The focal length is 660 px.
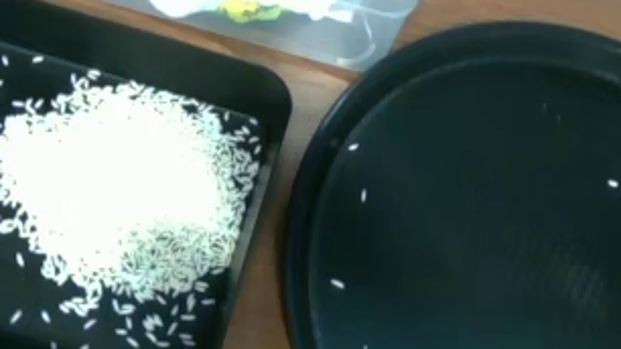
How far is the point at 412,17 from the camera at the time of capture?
0.467 meters

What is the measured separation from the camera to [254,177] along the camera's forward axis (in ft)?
1.271

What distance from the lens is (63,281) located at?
0.342m

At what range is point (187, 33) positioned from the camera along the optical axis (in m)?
0.431

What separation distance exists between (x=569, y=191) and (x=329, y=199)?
15.7 centimetres

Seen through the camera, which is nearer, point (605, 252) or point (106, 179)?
point (106, 179)

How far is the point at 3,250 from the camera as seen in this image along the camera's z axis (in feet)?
1.126

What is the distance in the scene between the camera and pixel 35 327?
12.99 inches

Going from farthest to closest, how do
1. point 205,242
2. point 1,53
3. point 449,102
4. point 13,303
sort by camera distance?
1. point 449,102
2. point 1,53
3. point 205,242
4. point 13,303

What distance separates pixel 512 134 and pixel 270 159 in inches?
6.34

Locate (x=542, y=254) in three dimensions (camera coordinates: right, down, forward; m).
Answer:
(0.139, 0.048, 0.395)

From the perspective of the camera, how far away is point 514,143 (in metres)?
0.428

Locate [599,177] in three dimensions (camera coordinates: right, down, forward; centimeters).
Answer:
(18.8, 0.2, 42.8)

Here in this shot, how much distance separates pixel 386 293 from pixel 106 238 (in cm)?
15.5

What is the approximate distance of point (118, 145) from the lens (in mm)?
381

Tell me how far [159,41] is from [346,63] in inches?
4.82

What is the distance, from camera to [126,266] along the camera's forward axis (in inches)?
13.81

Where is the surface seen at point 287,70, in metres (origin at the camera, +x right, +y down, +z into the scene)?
(-0.015, -0.069, 0.432)

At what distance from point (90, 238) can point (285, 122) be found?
0.124 meters

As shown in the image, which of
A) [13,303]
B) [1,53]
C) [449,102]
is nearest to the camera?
[13,303]

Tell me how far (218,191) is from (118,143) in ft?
0.212

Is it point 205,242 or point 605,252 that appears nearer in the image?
point 205,242

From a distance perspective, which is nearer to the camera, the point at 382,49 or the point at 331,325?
the point at 331,325
